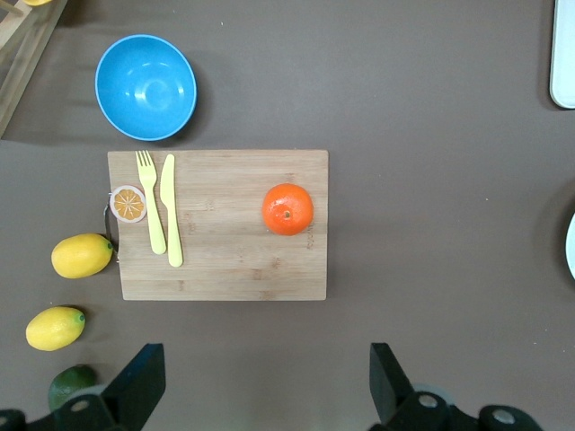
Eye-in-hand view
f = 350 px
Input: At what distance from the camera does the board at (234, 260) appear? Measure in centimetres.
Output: Approximately 54.8 cm.
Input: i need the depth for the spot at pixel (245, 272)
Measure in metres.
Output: Approximately 0.551 m.
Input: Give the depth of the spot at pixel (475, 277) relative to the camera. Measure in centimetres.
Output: Approximately 56.6 cm.
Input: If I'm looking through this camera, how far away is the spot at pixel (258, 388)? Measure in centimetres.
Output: Approximately 60.4 cm.
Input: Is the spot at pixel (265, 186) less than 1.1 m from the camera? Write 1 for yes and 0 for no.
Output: 1
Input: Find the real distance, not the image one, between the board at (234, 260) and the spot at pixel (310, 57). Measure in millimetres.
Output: Approximately 326 mm.
